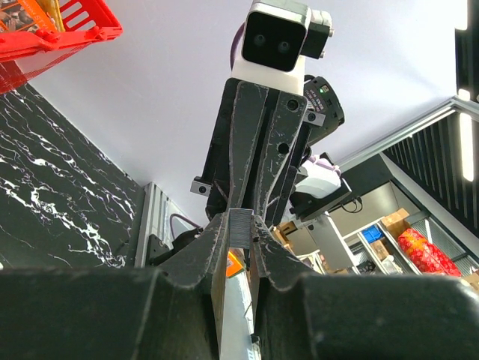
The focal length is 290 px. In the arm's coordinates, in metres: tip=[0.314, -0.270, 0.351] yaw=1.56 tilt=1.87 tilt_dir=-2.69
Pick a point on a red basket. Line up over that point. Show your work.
Red basket: pixel (28, 54)
Where the gripper would land: (236, 220)
Offset right in the picture ~ -0.184 m
Offset up in the picture ~ 0.154 m
Picture right, in the arm's axes = (cos(yaw), sin(yaw)) = (cos(1.56), sin(1.56)) = (0.011, 1.000)
Picture up, in the arm's axes = (-sin(yaw), cos(yaw)) = (-1.000, 0.011)
Move = offset right * picture right + offset up * picture up = -0.184 * (0.011, 1.000) + 0.154 * (-1.000, 0.011) = (-0.156, -0.182) m
Target = tip + move = (0.314, -0.270) + (-0.156, -0.182) = (0.158, -0.452) m
Length of the move = sqrt((-0.156)**2 + (-0.182)**2) = 0.240 m
Lined up to begin with (within 0.02 m)? 0.240 >= 0.02, so no
